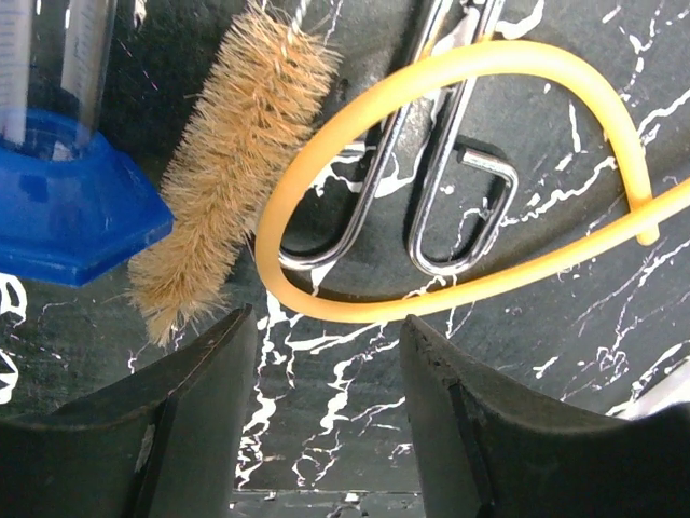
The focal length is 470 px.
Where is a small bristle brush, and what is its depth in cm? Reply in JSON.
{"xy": [274, 69], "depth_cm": 10.2}
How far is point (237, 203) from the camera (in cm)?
12.1
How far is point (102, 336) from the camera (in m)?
0.17
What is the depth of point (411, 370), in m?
0.12
